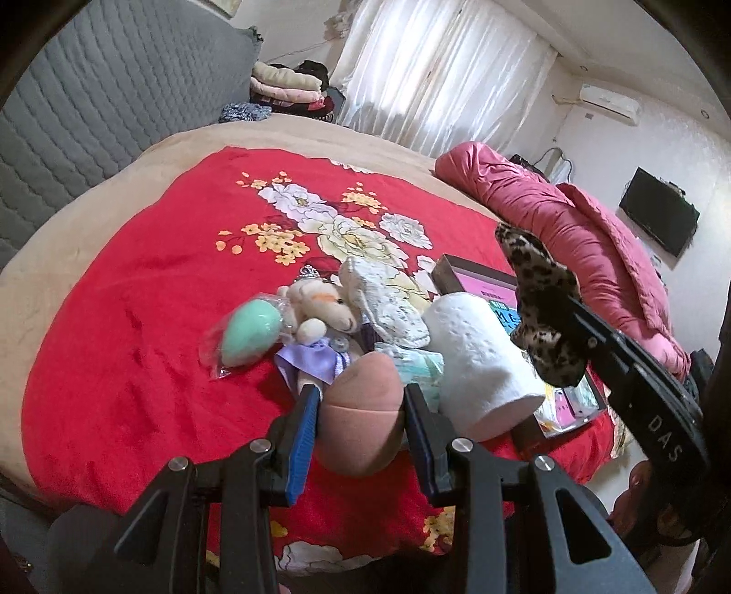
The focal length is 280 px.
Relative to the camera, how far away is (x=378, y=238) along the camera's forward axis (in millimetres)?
461

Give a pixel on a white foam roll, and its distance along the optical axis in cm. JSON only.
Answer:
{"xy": [479, 361], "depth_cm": 21.0}

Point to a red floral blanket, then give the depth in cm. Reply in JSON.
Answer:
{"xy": [150, 283], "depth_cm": 21.9}

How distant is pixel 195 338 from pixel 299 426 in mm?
166

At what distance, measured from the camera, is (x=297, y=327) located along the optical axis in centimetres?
20.9

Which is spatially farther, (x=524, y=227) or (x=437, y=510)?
(x=524, y=227)

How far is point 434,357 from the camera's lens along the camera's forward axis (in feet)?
0.70

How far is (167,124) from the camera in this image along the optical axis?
0.55 metres

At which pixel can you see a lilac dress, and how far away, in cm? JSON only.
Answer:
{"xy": [318, 358], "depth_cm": 19.5}

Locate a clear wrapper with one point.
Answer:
(246, 338)

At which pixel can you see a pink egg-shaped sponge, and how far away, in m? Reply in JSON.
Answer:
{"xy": [361, 407], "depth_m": 0.104}

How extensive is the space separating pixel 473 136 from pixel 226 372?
3.37 meters

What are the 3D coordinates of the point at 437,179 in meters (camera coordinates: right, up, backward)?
(0.333, 0.625, -1.116)

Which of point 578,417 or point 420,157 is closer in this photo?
point 578,417

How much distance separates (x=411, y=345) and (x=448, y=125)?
311.4 centimetres

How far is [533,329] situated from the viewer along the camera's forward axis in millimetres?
127

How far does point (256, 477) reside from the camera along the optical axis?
0.06m

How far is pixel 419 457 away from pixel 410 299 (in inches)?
10.85

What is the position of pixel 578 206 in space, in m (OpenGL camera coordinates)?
(0.840, 0.440, -0.783)

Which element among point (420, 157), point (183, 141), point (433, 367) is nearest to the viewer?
point (433, 367)

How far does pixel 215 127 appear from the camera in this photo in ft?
2.48

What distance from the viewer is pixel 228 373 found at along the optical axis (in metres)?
0.20
